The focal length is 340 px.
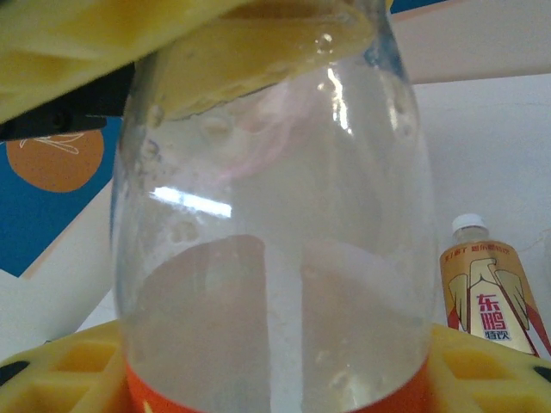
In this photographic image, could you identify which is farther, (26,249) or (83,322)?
(83,322)

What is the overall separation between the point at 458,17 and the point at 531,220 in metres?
0.311

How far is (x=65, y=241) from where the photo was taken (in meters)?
0.655

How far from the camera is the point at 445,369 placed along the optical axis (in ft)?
0.203

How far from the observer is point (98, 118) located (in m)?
0.101

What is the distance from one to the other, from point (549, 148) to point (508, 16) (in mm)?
190

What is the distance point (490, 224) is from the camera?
36.6 centimetres

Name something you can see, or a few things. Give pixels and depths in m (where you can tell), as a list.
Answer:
- orange-banded bottle (275, 257)
- label (485, 314): 0.257 m

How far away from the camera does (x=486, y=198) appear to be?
38.7 cm

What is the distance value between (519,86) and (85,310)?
866 mm

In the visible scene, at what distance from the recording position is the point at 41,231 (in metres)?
0.623

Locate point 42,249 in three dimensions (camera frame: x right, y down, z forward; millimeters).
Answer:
(-435, 80, 630)

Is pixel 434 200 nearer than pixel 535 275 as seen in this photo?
No

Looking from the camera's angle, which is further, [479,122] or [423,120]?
[423,120]

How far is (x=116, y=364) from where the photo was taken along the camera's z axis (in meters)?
0.060

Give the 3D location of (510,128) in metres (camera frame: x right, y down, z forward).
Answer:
(0.305, -0.100, 0.431)

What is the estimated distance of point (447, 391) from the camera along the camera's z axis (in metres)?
0.056
